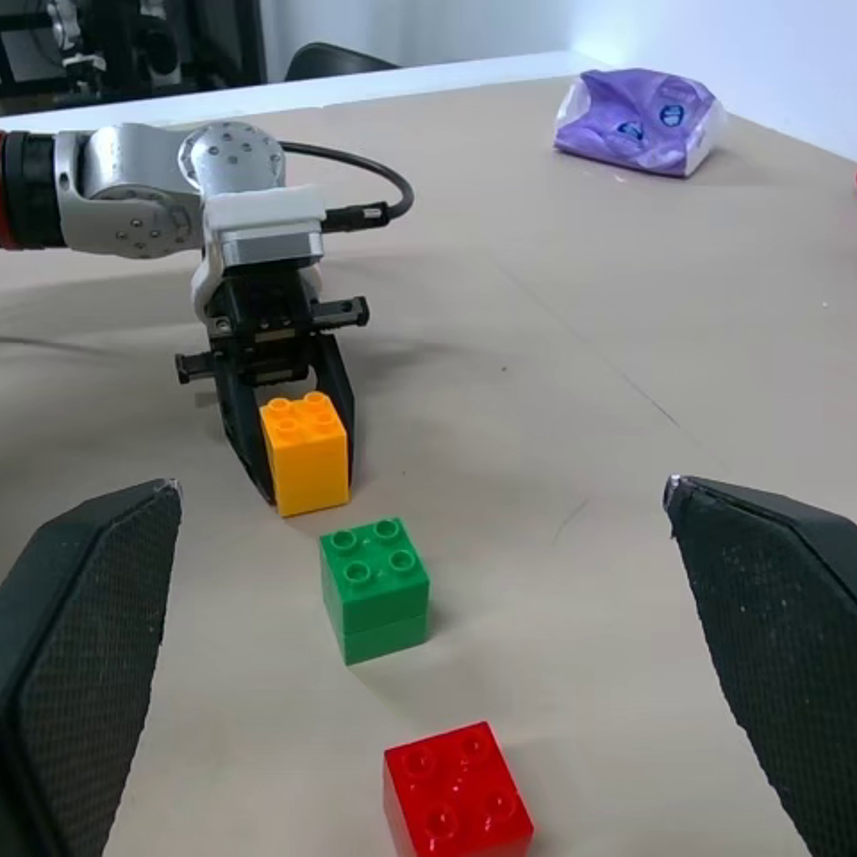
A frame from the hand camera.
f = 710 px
Input: After img = np.flipud(img), which side of the yellow-orange cube at column 304, row 432 is the red cube at column 456, row 804 on, left or right? Answer in JSON.
Output: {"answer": "right"}
Input: Would the red cube at column 456, row 804 need a longer hook than the yellow-orange cube at column 304, row 432 to pull it in to the camera? Answer in JSON.
Output: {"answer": "no"}
Input: Splitting the image with a vertical line between the red cube at column 456, row 804 and the yellow-orange cube at column 304, row 432, is the yellow-orange cube at column 304, row 432 in the left or right part? Answer in JSON.
Output: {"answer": "left"}
Input: If you scatter-plot the objects' pixel coordinates on matplotlib's default y-up axes without inverting them, which of the red cube at column 456, row 804 or the yellow-orange cube at column 304, row 432 is plotted higher? Answer in JSON.
Output: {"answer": "the red cube"}
